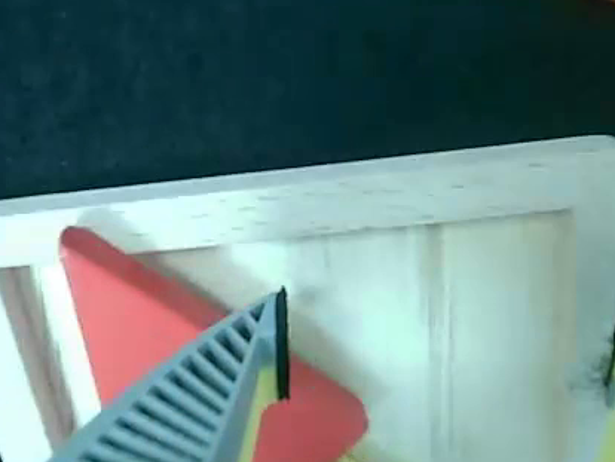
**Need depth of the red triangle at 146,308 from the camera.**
The camera is separated from the red triangle at 146,308 by 0.120 meters.

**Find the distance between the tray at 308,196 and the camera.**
Relative to the camera, the tray at 308,196 sits at a depth of 0.122 meters.

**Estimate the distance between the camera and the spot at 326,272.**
The distance between the lens and the spot at 326,272 is 0.129 meters.

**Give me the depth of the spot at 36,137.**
The spot at 36,137 appears at a camera distance of 0.119 meters.

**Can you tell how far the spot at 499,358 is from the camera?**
The distance between the lens and the spot at 499,358 is 0.137 meters.

